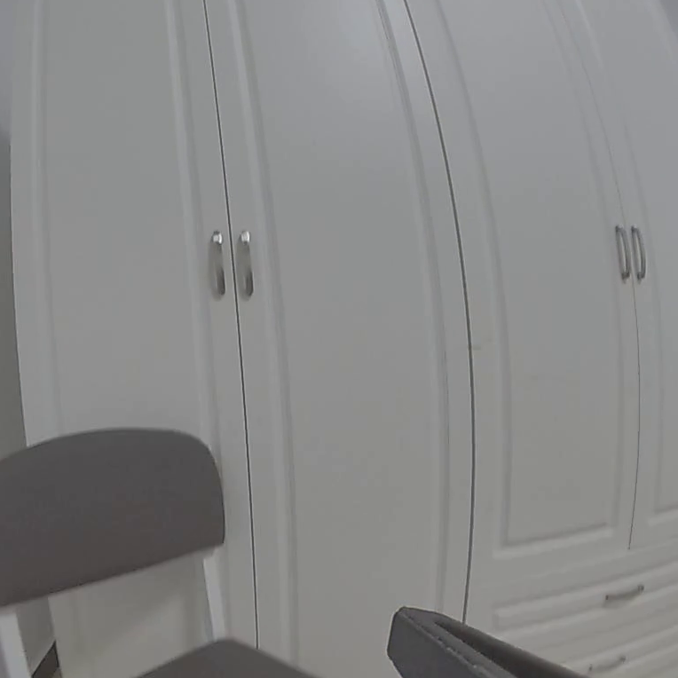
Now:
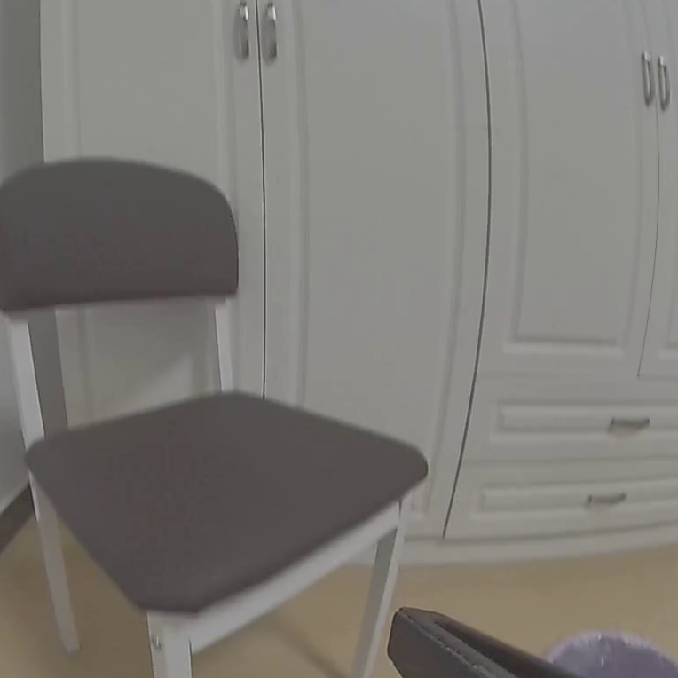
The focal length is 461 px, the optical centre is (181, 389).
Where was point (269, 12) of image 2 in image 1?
[243, 241]
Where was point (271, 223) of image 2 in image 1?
[255, 464]
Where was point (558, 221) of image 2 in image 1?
[542, 421]
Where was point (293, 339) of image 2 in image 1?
[283, 573]
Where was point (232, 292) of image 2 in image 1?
[219, 542]
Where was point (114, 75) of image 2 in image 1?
[90, 313]
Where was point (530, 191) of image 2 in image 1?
[512, 398]
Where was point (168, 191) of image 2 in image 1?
[150, 455]
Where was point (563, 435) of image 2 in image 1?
[559, 618]
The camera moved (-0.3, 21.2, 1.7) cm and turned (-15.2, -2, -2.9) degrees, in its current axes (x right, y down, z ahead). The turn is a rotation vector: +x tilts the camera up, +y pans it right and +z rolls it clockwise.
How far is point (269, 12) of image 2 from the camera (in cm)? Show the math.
Same point in image 1: (243, 241)
Lens distortion: too large to triangulate
Depth: about 63.9 cm
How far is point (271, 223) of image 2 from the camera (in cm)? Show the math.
Same point in image 1: (255, 464)
Lens distortion: too large to triangulate
Depth: about 75.4 cm
